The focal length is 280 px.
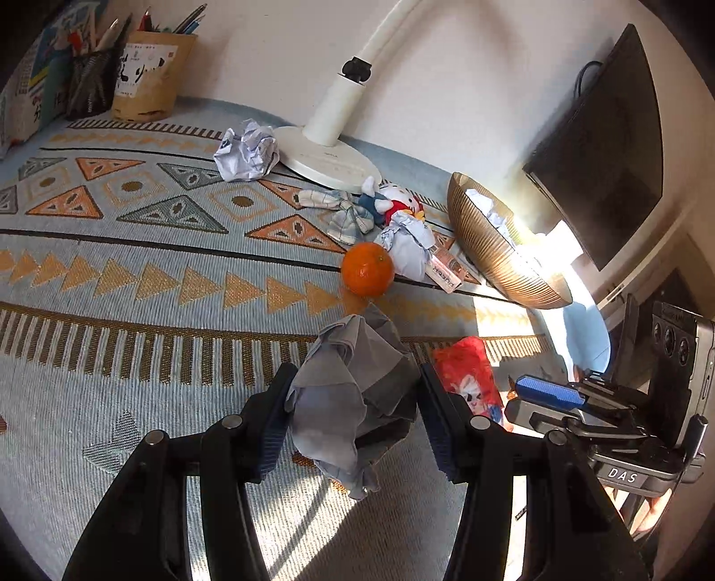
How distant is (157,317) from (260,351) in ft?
0.198

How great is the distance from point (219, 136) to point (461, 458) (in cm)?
36.2

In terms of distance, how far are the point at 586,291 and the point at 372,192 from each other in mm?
664

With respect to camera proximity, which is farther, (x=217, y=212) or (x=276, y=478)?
(x=217, y=212)

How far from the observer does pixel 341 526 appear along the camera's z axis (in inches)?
3.84

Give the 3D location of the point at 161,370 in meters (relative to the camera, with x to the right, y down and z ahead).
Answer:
(-0.091, 0.034, 0.104)

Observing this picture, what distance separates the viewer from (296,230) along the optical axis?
21.7 centimetres

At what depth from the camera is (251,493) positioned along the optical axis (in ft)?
0.299

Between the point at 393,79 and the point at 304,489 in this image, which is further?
the point at 393,79

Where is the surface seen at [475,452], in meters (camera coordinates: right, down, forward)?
(0.035, 0.045, 0.064)

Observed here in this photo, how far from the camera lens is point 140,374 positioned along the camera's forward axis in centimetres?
9.6

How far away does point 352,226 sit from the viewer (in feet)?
0.774

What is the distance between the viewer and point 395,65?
12.14 inches

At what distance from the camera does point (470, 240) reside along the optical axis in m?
0.311

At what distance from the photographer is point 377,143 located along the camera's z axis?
16.81 inches

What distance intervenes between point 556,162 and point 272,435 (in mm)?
621

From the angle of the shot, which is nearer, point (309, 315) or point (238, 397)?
point (238, 397)

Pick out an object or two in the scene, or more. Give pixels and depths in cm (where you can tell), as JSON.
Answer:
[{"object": "crumpled grey paper ball", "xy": [353, 393]}, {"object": "patterned tablecloth", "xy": [134, 268], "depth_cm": 12.3}]
